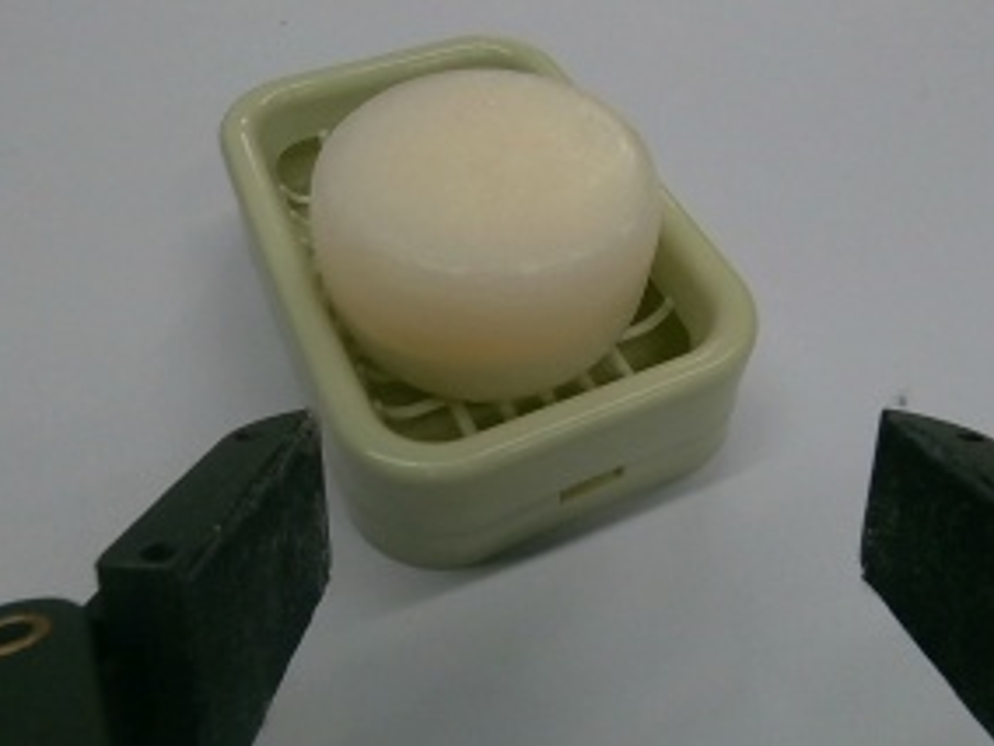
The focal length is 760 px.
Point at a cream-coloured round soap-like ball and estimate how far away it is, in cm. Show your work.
Position in the image: (484, 211)
Endpoints: (313, 234), (656, 234)
Size in the image = 656 - 313 = 343 px
Actual size ~ 6.2 cm
Depth = focal length * actual size / size in the image = 760 * 6.2 / 343 = 13.7 cm
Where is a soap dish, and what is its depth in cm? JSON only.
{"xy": [467, 474], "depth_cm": 12.7}
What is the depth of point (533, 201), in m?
0.133
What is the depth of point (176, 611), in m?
0.065
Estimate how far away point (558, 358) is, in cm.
13.7
